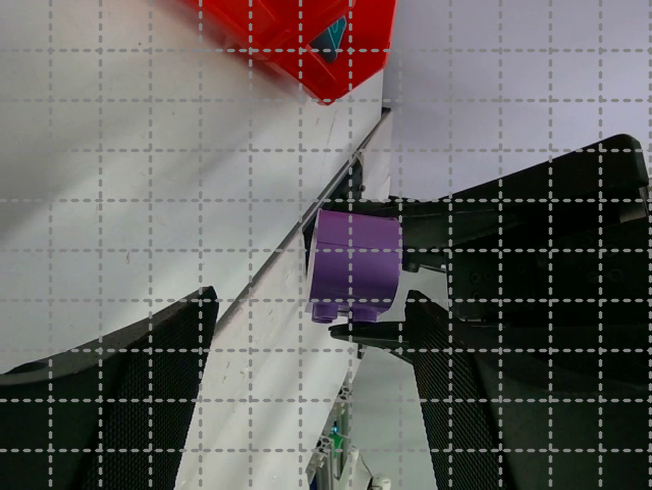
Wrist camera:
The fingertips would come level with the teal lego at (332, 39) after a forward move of 24.4 cm.
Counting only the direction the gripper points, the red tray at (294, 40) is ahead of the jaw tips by 17.9 cm.
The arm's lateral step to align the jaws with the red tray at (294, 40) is 1.5 cm to the left.
